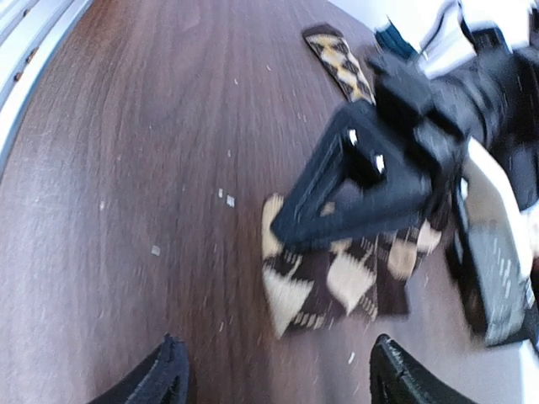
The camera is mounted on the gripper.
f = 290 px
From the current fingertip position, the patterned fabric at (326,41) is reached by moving 2.4 inches to the right, 5.5 inches up and 11.3 inches forward.
